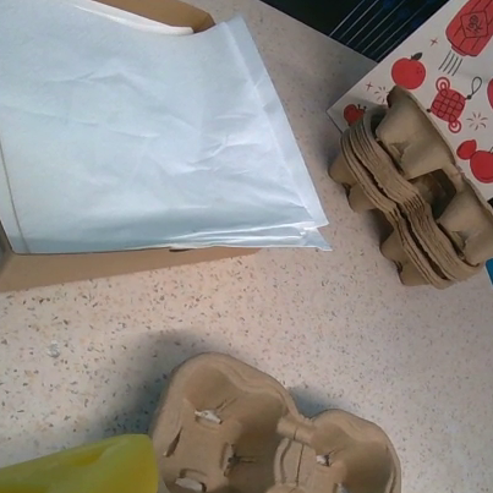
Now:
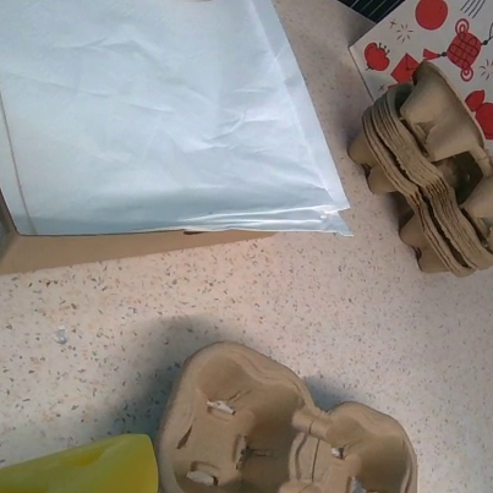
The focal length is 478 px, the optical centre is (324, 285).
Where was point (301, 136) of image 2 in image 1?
[281, 158]
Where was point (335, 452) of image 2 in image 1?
[321, 459]
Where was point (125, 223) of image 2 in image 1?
[114, 242]
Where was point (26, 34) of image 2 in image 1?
[20, 70]
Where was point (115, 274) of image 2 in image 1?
[105, 291]
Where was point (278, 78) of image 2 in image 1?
[258, 105]
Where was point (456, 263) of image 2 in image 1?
[436, 276]
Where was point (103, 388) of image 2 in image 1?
[94, 399]
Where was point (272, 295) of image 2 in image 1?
[256, 309]
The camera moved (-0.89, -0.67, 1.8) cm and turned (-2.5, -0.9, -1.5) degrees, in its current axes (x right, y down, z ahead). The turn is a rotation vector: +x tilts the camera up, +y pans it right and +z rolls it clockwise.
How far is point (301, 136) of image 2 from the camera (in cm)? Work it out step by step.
In image 1: (281, 158)
Lens distortion: small
With the camera's turn undone = (281, 158) rotated by (2.5, 0.9, 1.5) degrees = (292, 135)
Disparity in x = 292 - 301 = -9 px, too small to triangulate
Depth by eye: about 37.3 cm
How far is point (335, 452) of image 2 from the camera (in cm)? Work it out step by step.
In image 1: (321, 459)
Lens distortion: small
With the camera's turn undone = (321, 459) rotated by (2.5, 0.9, 1.5) degrees = (324, 436)
Disparity in y = 436 - 452 = -16 px
Pixels from centre = 436 - 285 = 151 px
Depth = (focal length * move down - pixels from centre * move ahead) / disparity = (478 * (-0.67) - 151 * 1.8) / (-16) = (-320.26 - 271.8) / (-16) = -592.06 / (-16) = 37.0 cm
